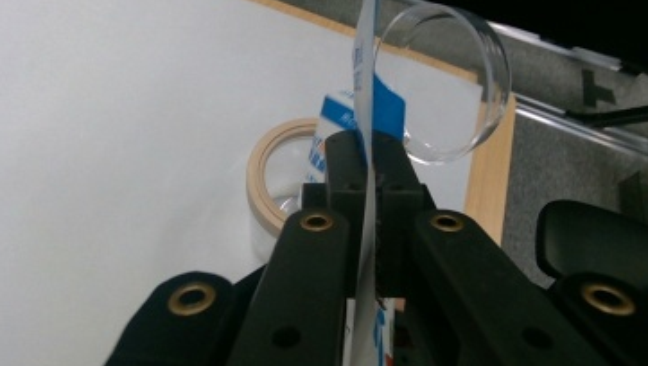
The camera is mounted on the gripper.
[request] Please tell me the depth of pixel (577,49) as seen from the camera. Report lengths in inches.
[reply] 55.5 inches
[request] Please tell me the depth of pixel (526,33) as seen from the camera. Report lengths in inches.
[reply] 56.0 inches
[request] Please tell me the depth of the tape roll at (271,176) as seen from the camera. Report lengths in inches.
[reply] 9.2 inches
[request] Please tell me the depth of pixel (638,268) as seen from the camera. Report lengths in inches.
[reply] 14.2 inches
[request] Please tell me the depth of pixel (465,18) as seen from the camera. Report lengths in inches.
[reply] 6.4 inches
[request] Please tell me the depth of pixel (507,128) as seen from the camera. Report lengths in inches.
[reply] 16.2 inches
